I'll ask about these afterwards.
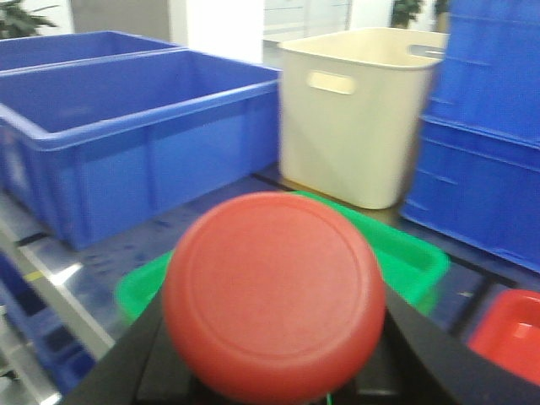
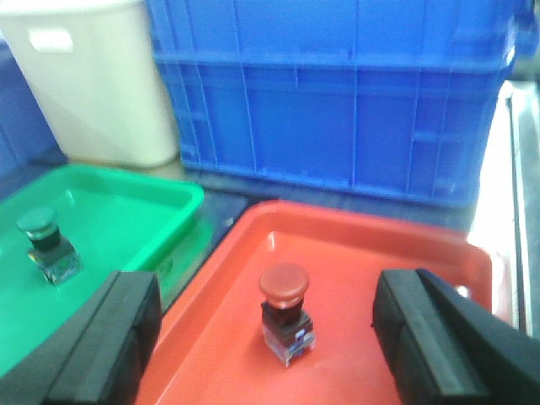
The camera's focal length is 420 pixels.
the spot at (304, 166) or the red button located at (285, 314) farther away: spot at (304, 166)
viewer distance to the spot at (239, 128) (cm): 55.4
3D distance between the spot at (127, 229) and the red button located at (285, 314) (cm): 28.0
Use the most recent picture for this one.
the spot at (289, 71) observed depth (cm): 47.6
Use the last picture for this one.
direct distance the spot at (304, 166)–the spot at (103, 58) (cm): 29.5
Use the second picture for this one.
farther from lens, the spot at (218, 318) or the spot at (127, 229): spot at (127, 229)
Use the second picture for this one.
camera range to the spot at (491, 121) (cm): 42.8
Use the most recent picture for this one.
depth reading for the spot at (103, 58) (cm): 54.3
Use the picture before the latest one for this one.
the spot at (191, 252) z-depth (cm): 7.6
